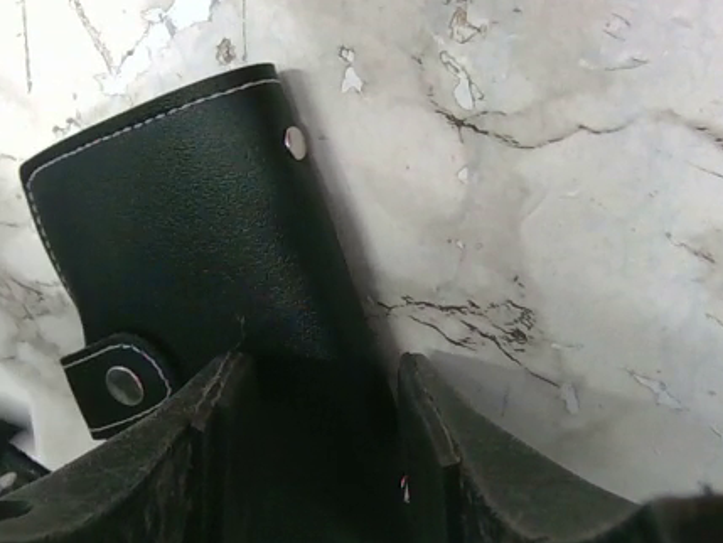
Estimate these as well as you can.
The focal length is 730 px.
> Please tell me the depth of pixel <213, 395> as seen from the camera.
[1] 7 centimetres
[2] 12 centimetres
2
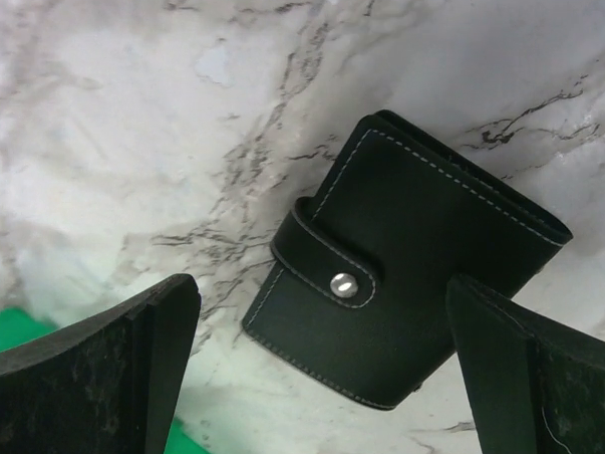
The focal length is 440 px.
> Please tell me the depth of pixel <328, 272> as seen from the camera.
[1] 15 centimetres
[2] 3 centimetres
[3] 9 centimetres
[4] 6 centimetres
1
